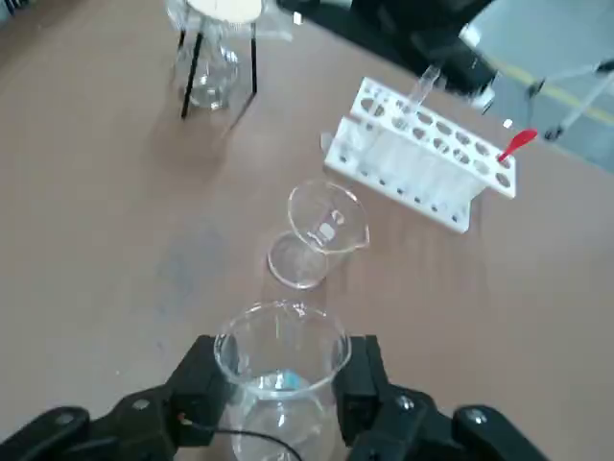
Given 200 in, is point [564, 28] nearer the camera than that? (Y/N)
Y
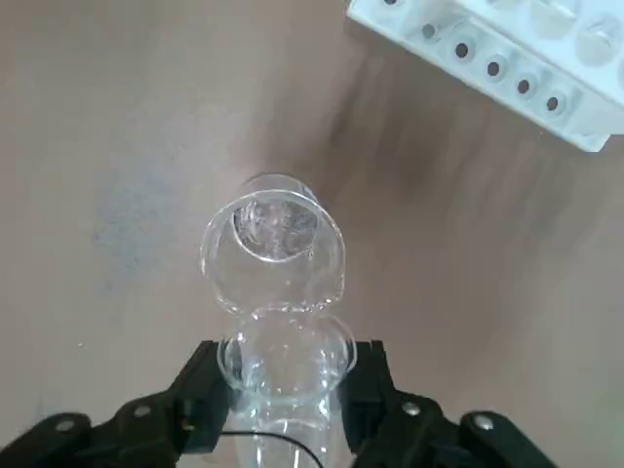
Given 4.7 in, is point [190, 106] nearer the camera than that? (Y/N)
N
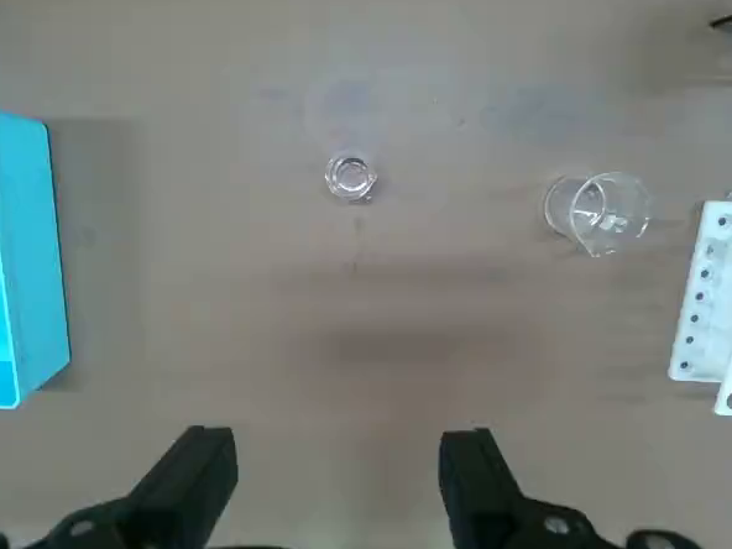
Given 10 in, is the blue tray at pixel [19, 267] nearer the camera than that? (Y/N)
N
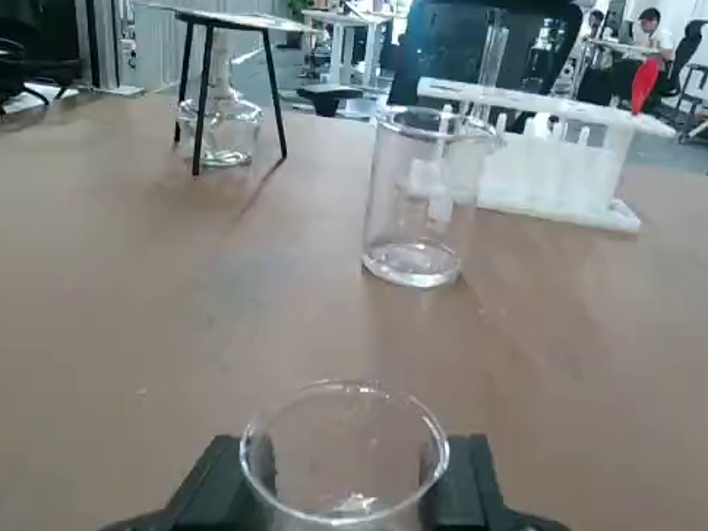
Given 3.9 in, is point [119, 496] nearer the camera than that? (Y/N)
N
